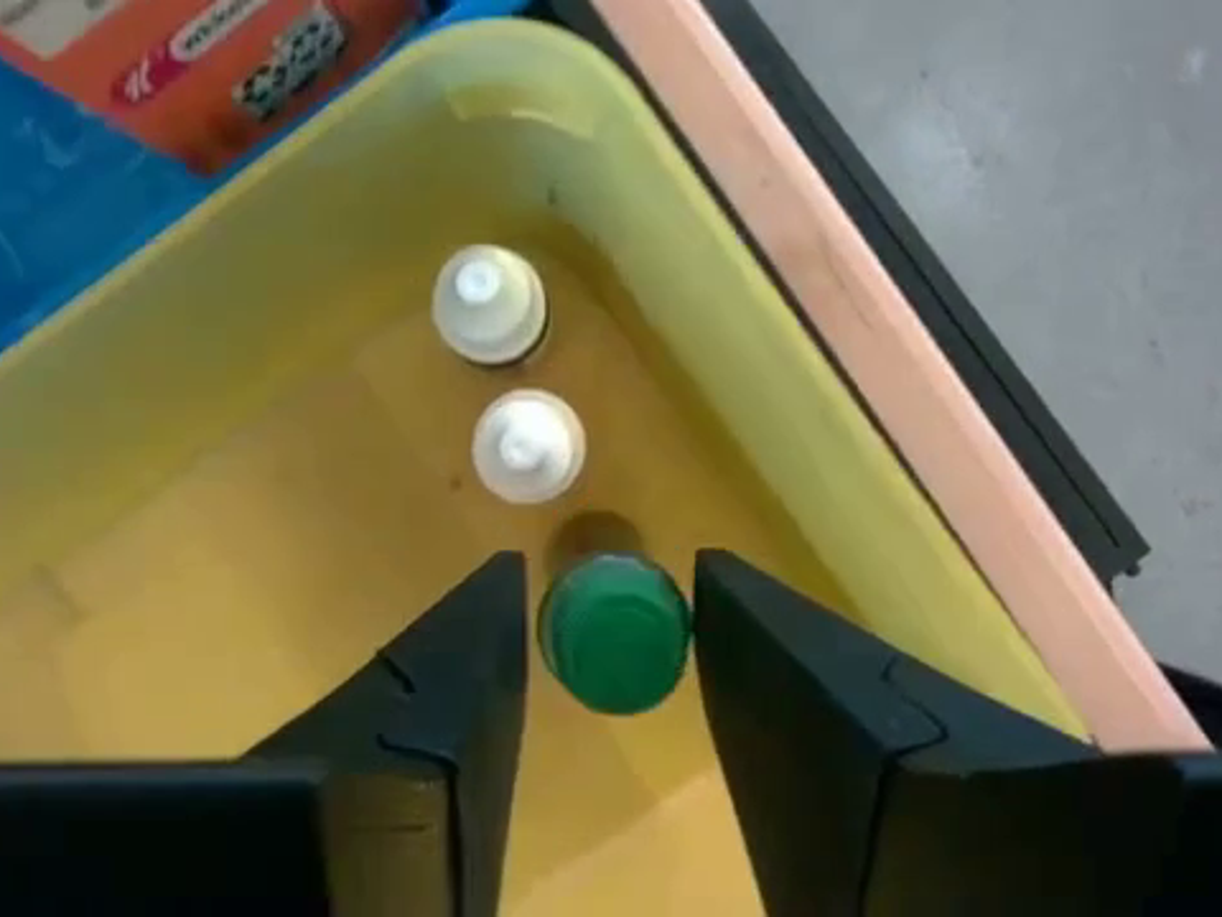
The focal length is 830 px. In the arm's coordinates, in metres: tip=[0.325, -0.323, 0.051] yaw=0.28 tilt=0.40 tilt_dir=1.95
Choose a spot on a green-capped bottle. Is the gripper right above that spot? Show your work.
Green-capped bottle: at (614, 635)
Where the gripper would land: (625, 593)
Offset right in the image ~ -0.001 m
Offset up in the image ~ -0.003 m
Image right, in the arm's axes = (cos(yaw), sin(yaw)) = (cos(0.28), sin(0.28)) = (0.961, 0.276)
Image up, in the arm's axes = (-sin(yaw), cos(yaw)) = (-0.276, 0.961)
Move = offset right * image right + offset up * image up = -0.001 * (0.961, 0.276) + (-0.003) * (-0.276, 0.961) = (0.000, -0.003) m
New position = tip + move = (0.325, -0.323) + (0.000, -0.003) = (0.325, -0.326) m
Length of the move = sqrt(0.000**2 + (-0.003)**2) = 0.003 m
Lined up (within 0.02 m)? 0.003 < 0.02, so yes
